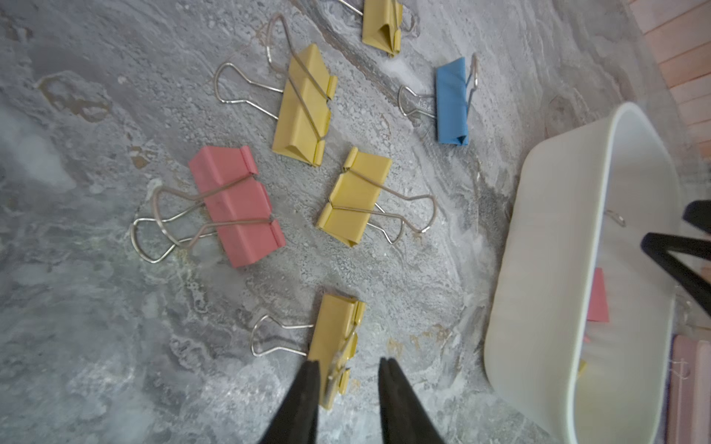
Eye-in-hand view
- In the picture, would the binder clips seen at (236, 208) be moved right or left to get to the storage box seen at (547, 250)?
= right
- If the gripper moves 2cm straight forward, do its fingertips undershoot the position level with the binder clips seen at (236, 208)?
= Yes
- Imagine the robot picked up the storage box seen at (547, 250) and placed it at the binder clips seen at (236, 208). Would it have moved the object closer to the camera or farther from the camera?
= closer
